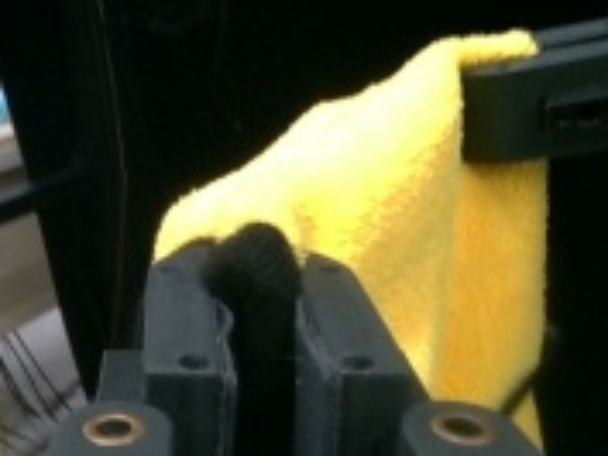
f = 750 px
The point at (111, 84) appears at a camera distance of 120 cm.
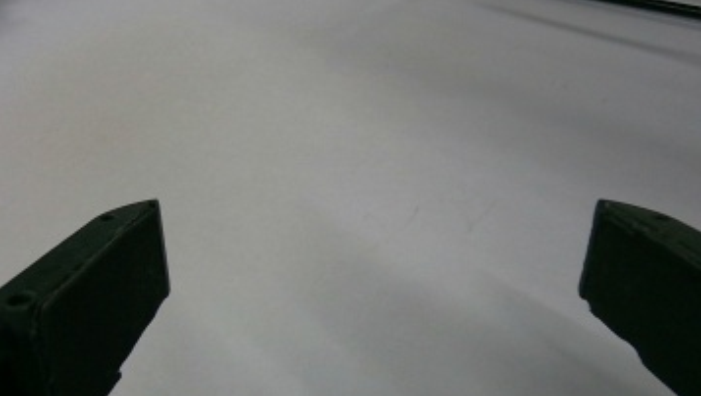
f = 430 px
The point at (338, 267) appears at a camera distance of 14 cm.
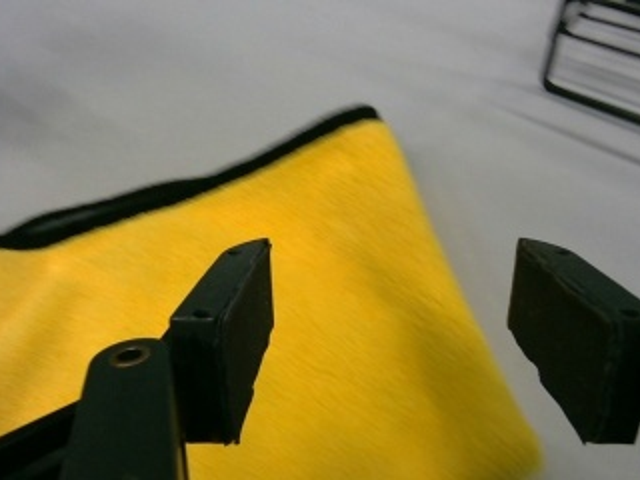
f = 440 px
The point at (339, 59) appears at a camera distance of 27 cm.
